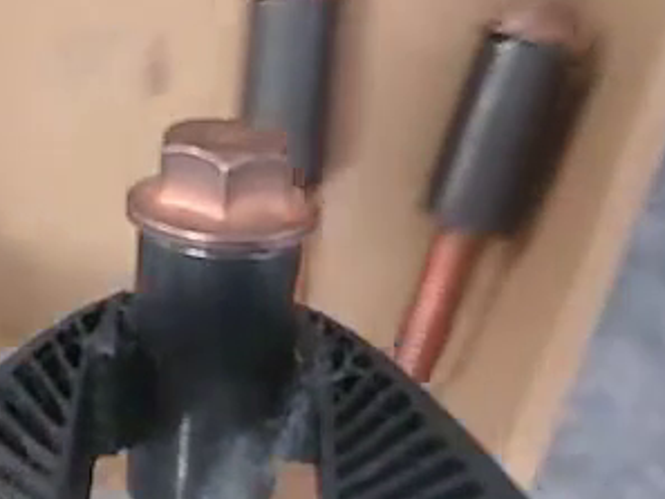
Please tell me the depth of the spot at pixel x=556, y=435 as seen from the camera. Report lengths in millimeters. Somewhere near 208 mm.
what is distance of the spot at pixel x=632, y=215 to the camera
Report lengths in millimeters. 172 mm or so.
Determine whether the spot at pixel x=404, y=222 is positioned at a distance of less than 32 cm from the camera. yes
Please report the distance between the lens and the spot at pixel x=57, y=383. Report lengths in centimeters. 11.1 cm or so.
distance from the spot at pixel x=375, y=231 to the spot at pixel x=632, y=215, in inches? roughly 2.1 in
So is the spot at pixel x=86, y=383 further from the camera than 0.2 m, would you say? no
